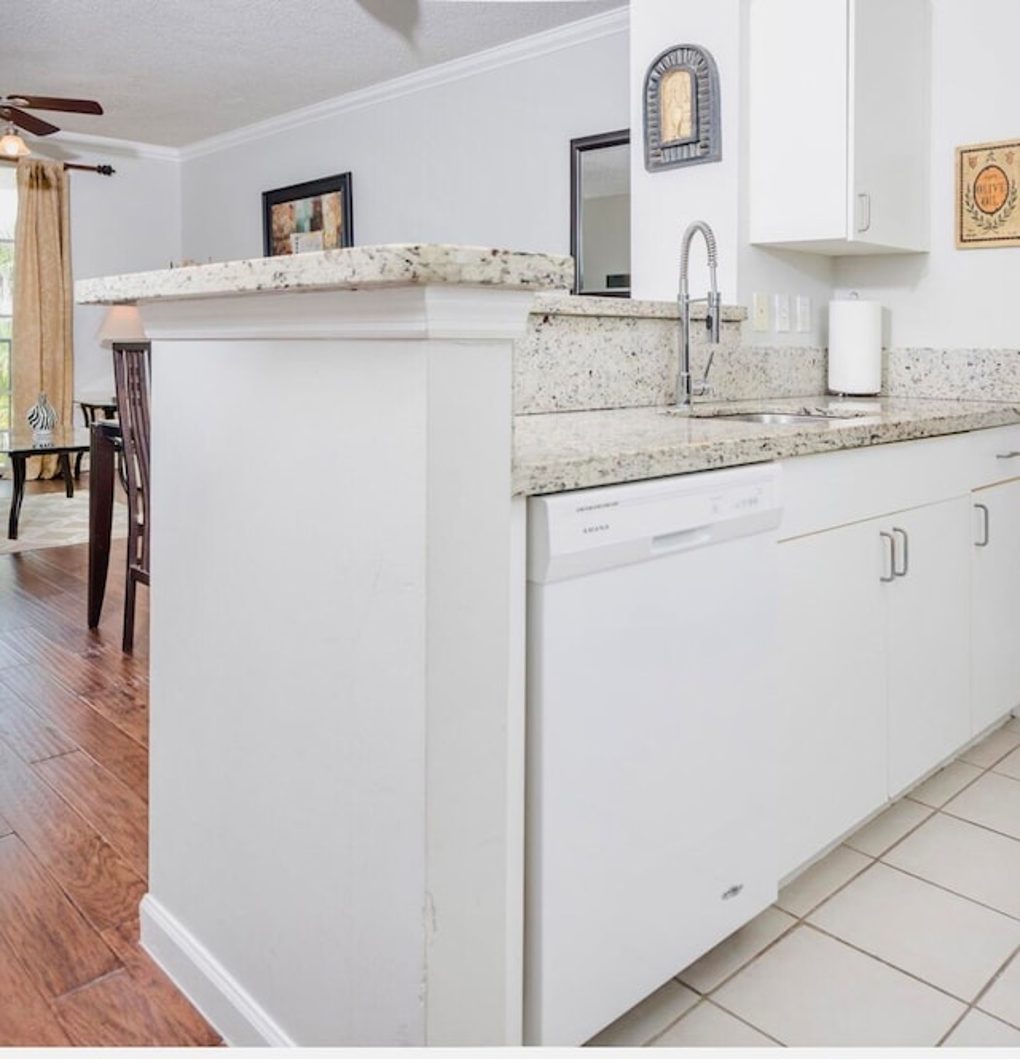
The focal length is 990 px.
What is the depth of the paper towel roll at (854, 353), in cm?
275.8
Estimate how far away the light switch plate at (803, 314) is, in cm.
284.8
